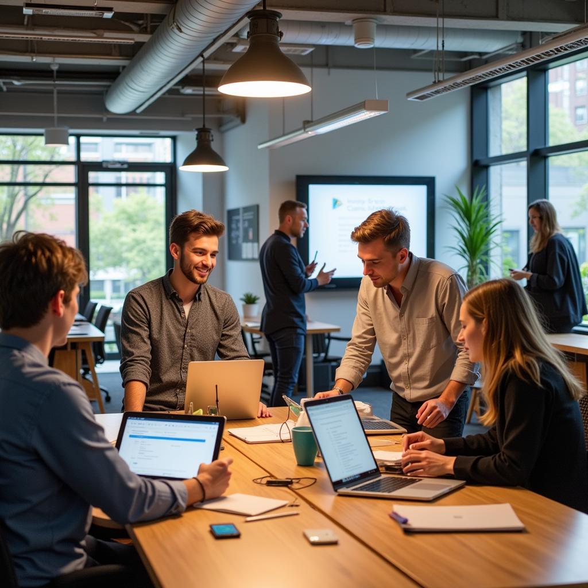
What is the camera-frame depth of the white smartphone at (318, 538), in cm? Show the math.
Edges: (305, 537), (337, 537)
Actual span across the line of sight ~ 8.0 cm
Apparent span = 337 - 305 = 32 px
Focal length ~ 790 px
Depth = focal length * actual span / apparent span = 790 * 8.0 / 32 = 197.5 cm
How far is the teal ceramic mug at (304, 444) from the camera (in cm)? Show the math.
Edges: (301, 426), (309, 466)
Actual span across the line of sight ~ 13.5 cm
Apparent span = sqrt((309 - 301)**2 + (466 - 426)**2) = 41 px
Depth = focal length * actual span / apparent span = 790 * 13.5 / 41 = 260.1 cm
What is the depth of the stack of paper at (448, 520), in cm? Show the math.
Edges: (393, 519), (519, 517)
Actual span across the line of sight ~ 32.0 cm
Apparent span = sqrt((519 - 393)**2 + (519 - 517)**2) = 126 px
Depth = focal length * actual span / apparent span = 790 * 32.0 / 126 = 200.6 cm
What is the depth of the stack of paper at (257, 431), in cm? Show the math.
Edges: (228, 433), (294, 424)
Actual span across the line of sight ~ 25.4 cm
Apparent span = sqrt((294 - 228)**2 + (433 - 424)**2) = 67 px
Depth = focal length * actual span / apparent span = 790 * 25.4 / 67 = 299.5 cm
